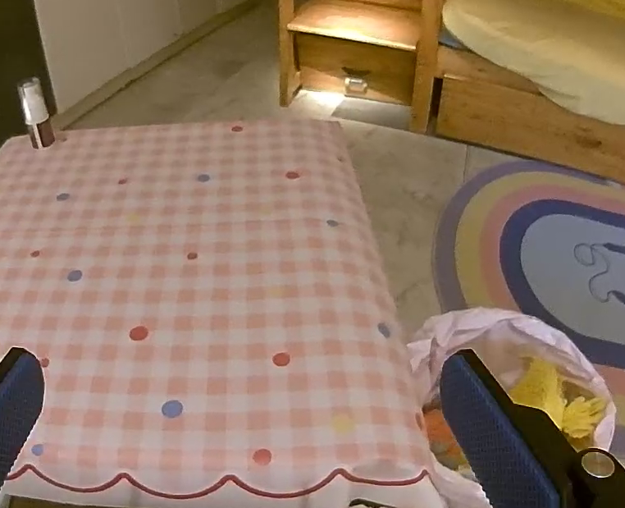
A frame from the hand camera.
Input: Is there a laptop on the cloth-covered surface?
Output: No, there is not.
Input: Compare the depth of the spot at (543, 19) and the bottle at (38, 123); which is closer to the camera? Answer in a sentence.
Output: Of the spot at (543, 19) and the bottle at (38, 123), the lower depth value goes to the bottle at (38, 123).
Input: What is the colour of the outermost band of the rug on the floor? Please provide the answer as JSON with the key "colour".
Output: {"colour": "purple"}
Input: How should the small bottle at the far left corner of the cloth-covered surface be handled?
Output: Grip it gently around its body and keep it upright while lifting it.
